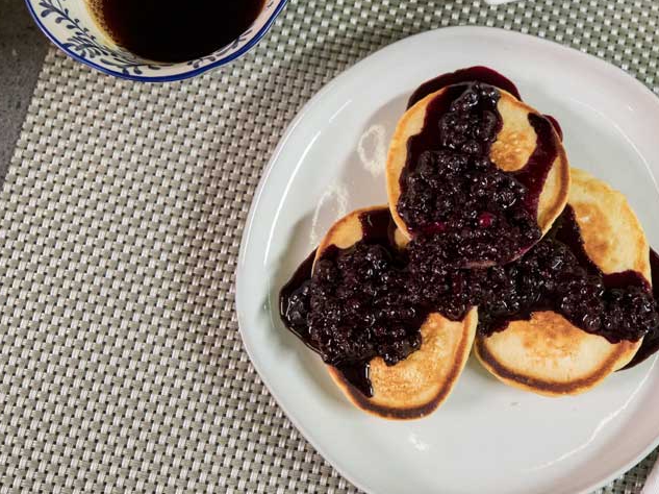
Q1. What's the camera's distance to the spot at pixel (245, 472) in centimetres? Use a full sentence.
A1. The scene depth at the spot at pixel (245, 472) is 48 centimetres.

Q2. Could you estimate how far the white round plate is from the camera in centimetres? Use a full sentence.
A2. From the viewpoint of this photo, the white round plate is 47 centimetres away.

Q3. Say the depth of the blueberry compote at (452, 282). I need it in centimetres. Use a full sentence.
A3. The z-distance from the camera to the blueberry compote at (452, 282) is 44 centimetres.

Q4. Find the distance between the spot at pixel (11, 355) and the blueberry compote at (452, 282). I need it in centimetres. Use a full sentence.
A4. The estimated distance from the blueberry compote at (452, 282) to the spot at pixel (11, 355) is 20 centimetres.

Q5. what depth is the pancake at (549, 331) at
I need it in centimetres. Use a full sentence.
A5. Looking through the camera, the pancake at (549, 331) is about 46 centimetres away.

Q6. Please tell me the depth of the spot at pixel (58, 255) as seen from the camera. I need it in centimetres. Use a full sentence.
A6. Looking through the camera, the spot at pixel (58, 255) is about 49 centimetres away.

